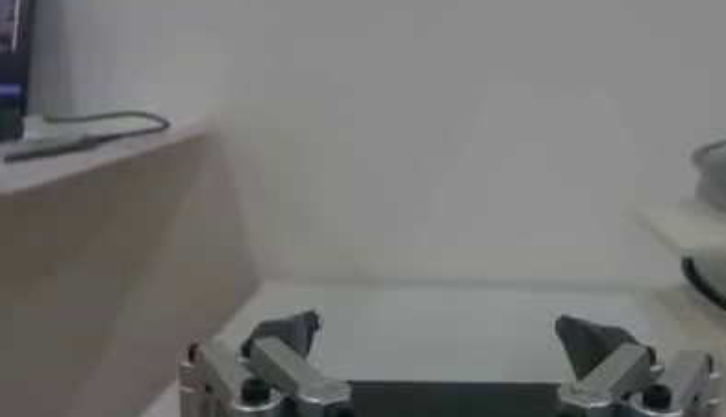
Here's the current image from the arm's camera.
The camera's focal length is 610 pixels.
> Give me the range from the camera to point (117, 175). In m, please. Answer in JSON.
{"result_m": 0.82}
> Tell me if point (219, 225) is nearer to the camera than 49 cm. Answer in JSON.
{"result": false}
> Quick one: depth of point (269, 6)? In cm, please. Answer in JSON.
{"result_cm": 73}
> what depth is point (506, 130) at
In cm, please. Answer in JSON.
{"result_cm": 70}
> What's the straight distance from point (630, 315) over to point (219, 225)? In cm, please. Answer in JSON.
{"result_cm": 51}
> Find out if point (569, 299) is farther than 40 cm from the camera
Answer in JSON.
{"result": true}
